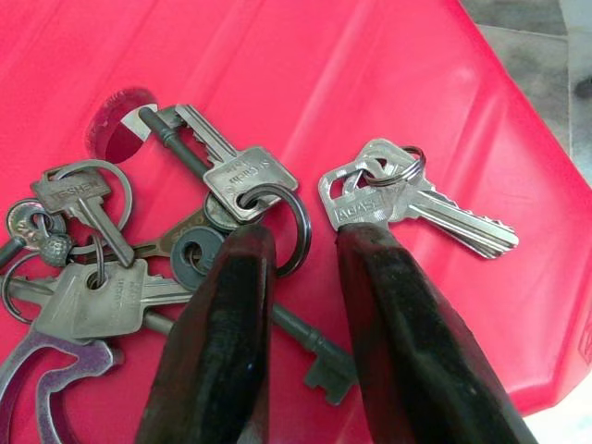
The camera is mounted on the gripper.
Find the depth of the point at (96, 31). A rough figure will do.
I'd say 142 mm.
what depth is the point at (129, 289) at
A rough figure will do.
I'd estimate 104 mm.
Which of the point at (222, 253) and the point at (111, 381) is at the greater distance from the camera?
Probably the point at (111, 381).
